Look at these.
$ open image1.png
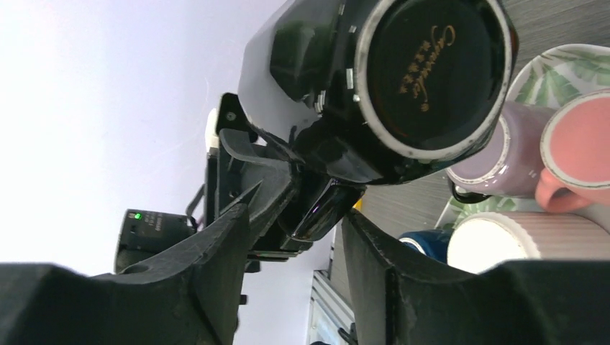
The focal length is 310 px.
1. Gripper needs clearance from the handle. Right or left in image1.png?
left
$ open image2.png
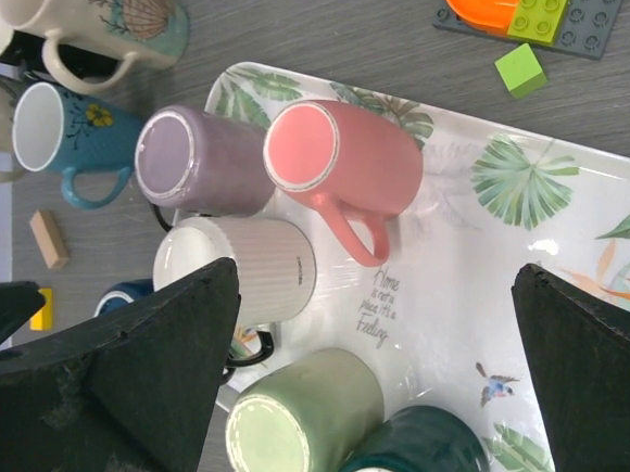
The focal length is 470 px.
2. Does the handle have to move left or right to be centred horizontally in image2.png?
right
